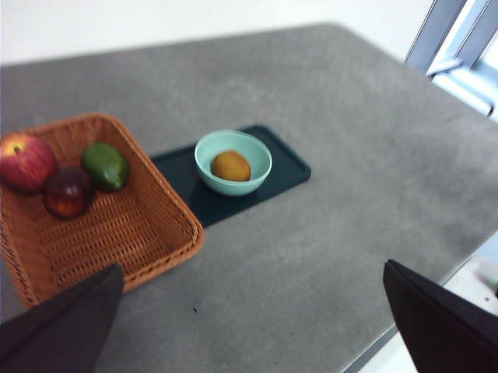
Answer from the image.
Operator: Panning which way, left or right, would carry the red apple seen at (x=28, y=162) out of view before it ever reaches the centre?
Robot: right
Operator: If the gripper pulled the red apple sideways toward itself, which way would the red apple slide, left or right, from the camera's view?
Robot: right
